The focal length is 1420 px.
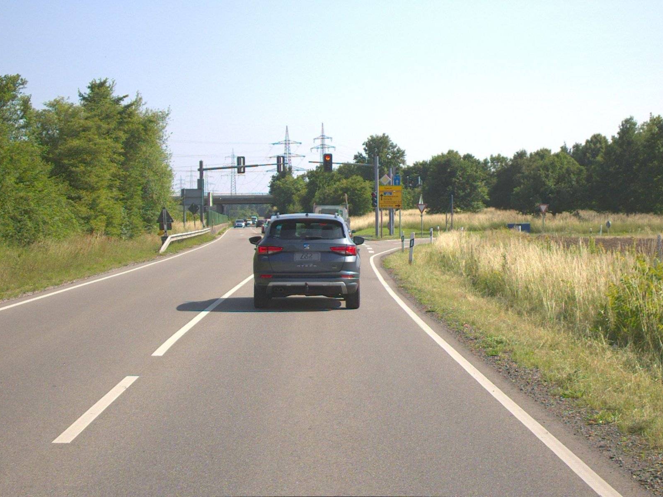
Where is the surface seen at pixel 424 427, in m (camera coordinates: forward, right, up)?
(10.35, 0.68, -1.30)

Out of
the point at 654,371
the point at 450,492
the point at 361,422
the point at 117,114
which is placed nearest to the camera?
the point at 450,492

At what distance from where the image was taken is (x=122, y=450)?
9322 mm

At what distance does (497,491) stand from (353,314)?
47.4 ft

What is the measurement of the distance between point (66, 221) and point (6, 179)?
403cm

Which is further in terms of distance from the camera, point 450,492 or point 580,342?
point 580,342

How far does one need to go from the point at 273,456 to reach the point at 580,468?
6.40 feet

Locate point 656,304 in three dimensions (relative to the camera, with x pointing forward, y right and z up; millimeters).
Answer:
(17213, 3935, -670)

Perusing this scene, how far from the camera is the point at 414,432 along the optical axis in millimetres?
10174

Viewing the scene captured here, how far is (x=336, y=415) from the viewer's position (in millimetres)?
10928

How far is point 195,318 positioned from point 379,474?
12.7 m

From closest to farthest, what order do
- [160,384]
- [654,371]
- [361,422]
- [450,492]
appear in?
[450,492], [361,422], [160,384], [654,371]

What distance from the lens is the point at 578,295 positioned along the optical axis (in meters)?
22.4

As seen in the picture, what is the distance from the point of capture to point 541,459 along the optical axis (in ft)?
29.5

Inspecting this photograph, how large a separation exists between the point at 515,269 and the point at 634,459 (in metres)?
20.1

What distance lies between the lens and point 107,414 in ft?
35.7

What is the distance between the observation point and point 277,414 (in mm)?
11015

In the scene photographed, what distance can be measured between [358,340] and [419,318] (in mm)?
4228

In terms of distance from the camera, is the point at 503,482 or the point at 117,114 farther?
the point at 117,114

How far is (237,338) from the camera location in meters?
17.8

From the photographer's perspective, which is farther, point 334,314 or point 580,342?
point 334,314

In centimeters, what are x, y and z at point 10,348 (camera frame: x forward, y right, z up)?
(1615, -365, -114)

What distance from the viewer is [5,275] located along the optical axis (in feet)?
106
